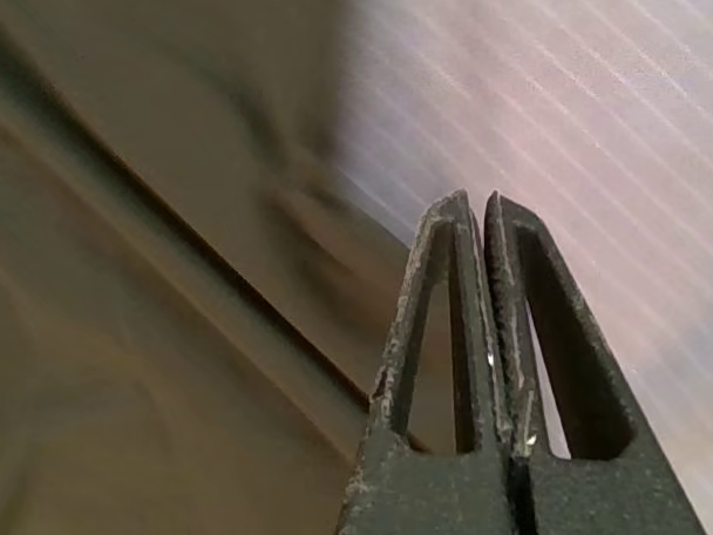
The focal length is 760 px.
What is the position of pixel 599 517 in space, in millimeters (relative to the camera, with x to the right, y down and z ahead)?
(25, 25, 76)

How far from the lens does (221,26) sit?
0.212 m

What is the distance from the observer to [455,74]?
0.204m

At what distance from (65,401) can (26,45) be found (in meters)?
0.113

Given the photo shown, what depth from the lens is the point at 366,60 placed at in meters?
0.208

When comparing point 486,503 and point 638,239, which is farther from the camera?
point 638,239

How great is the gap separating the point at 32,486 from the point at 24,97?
129 mm

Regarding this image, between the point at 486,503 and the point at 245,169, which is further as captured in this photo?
the point at 245,169

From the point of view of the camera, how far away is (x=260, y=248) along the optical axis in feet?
0.749

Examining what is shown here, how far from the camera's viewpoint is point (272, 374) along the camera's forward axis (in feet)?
0.779

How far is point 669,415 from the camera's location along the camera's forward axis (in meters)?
0.201

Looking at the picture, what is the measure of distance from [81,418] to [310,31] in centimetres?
14.4

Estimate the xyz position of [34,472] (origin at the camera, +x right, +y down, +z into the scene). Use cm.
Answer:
(-10.7, 6.8, 26.4)

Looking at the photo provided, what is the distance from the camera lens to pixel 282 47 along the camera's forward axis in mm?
211

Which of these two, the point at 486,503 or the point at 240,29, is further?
the point at 240,29

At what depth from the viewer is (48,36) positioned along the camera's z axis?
0.222 meters

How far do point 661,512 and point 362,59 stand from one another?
6.28 inches

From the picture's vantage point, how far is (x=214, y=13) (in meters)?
0.211

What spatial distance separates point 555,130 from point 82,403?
17.2 centimetres

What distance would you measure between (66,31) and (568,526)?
0.667 ft

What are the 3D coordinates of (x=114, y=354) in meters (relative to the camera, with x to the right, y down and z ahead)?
(-0.077, 0.027, 0.249)
